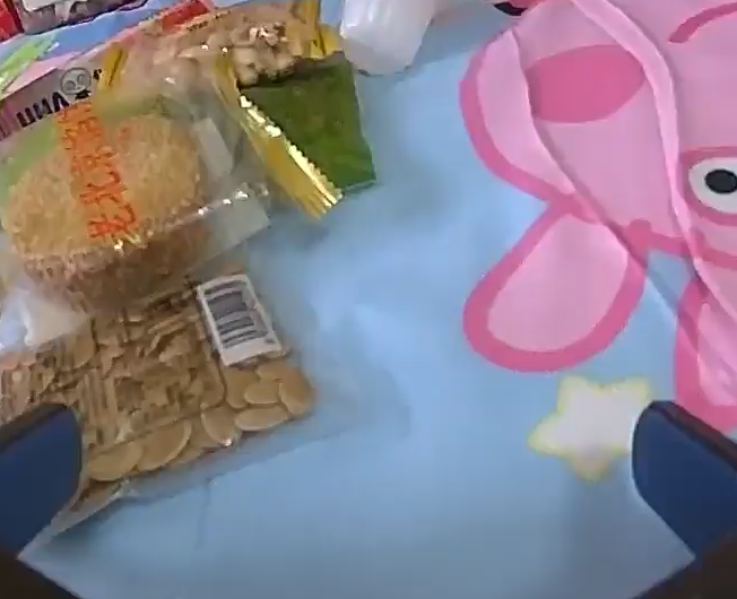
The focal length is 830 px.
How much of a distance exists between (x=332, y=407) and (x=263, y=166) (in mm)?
76

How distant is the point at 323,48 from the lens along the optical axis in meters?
0.29

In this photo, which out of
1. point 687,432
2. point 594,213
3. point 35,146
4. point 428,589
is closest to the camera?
point 687,432

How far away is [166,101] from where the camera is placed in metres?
0.25

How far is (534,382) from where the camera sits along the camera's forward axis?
0.599ft

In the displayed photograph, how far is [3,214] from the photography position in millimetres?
231

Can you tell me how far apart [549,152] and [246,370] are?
10.8cm

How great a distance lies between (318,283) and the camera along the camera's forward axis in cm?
22.5

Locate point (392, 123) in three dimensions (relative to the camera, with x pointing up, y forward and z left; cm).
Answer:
(5.8, 27.5, -0.8)

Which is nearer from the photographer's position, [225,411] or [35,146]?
[225,411]

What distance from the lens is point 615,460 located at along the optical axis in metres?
0.16

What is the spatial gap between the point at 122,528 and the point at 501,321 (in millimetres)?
100

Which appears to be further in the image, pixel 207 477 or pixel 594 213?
pixel 594 213

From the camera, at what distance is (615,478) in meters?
0.16

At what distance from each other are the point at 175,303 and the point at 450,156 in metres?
0.09

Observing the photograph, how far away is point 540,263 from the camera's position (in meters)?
0.21

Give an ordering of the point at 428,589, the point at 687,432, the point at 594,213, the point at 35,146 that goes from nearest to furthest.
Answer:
the point at 687,432
the point at 428,589
the point at 594,213
the point at 35,146

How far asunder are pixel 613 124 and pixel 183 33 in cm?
16.3

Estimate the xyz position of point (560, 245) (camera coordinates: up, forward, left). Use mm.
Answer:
(13, 211, -49)

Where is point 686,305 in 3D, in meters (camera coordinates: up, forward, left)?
(-0.003, 0.184, -0.073)

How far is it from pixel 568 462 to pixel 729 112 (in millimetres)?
127

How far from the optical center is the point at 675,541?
14.5 cm

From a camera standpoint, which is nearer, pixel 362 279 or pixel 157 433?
pixel 157 433
